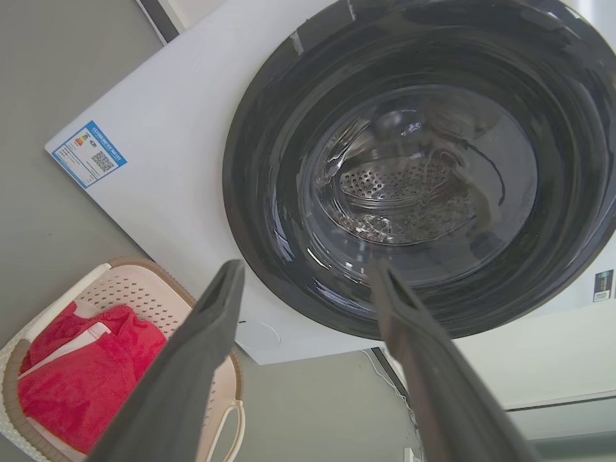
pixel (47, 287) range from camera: 44.5 centimeters
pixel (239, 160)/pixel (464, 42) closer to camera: pixel (464, 42)
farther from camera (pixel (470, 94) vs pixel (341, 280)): pixel (341, 280)
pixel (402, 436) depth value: 148.8 centimeters
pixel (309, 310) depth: 53.4 centimeters
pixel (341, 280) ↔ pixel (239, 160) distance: 24.7 centimeters
